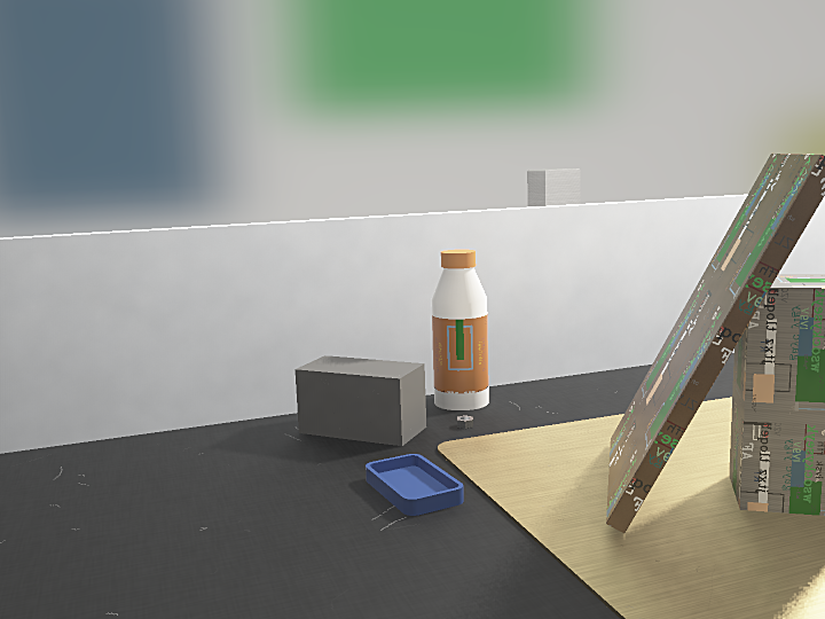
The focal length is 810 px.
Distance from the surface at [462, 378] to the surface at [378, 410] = 0.102 m
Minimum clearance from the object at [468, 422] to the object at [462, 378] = 0.034 m
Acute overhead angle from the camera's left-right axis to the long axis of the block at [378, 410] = 24°
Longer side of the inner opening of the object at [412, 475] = 0.065 m
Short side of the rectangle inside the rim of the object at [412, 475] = 0.037 m
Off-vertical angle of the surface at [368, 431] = 0°
